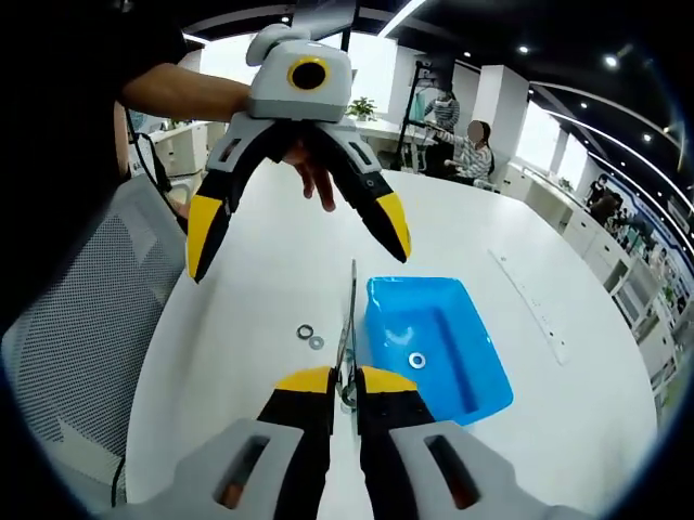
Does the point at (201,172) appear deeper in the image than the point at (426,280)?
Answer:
Yes.
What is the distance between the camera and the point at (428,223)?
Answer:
479 mm.
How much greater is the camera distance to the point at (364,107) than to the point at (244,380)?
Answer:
2352 mm.
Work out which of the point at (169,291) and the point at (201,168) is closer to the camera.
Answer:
The point at (169,291).
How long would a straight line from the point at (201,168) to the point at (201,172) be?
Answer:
159 mm.
